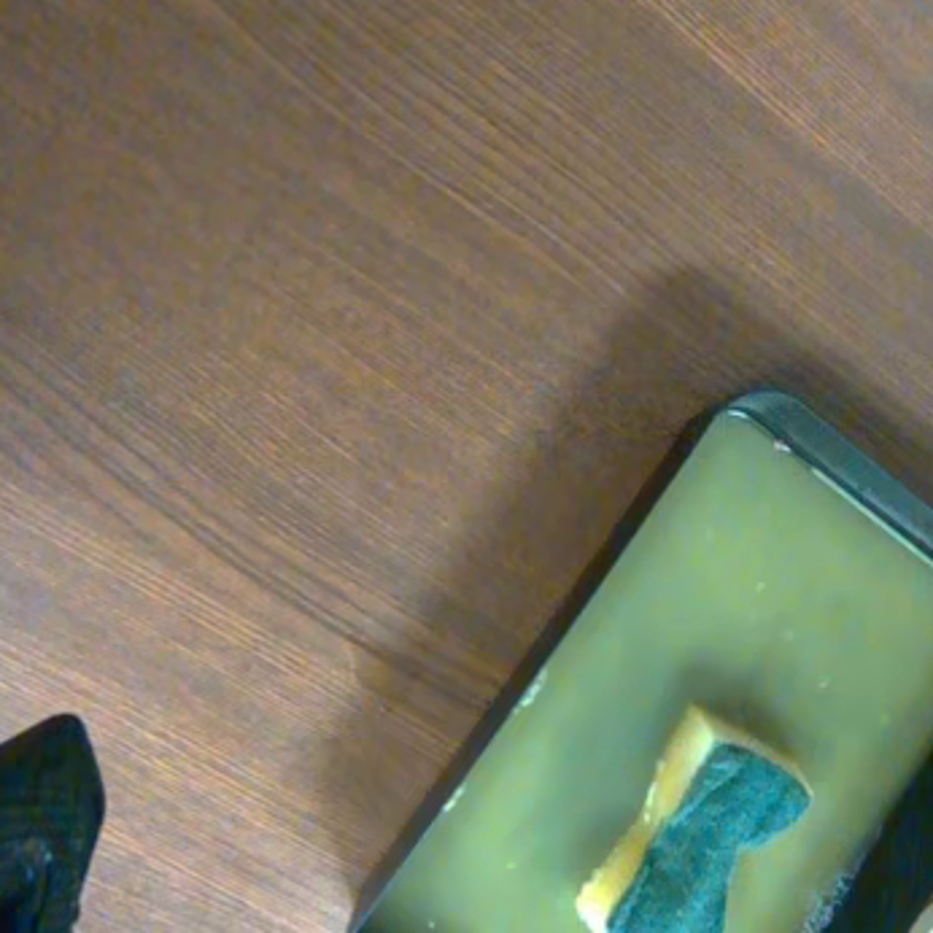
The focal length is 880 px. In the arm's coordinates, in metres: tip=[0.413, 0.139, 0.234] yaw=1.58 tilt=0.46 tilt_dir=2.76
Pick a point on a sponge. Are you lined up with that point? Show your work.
Sponge: at (729, 794)
Spot straight below the gripper: (416, 519)
Error right in the picture ~ 0.117 m
Error up in the picture ~ -0.105 m
Picture right, in the arm's axes = (cos(yaw), sin(yaw)) = (cos(1.58), sin(1.58)) = (-0.009, 1.000)
Picture up, in the arm's axes = (-sin(yaw), cos(yaw)) = (-1.000, -0.009)
Move = error right * picture right + error up * picture up = 0.117 * (-0.009, 1.000) + (-0.105) * (-1.000, -0.009) = (0.104, 0.118) m
New position = tip + move = (0.413, 0.139) + (0.104, 0.118) = (0.517, 0.257) m
Length of the move = sqrt(0.104**2 + 0.118**2) = 0.157 m
Lined up (within 0.02 m)? 0.157 >= 0.02, so no
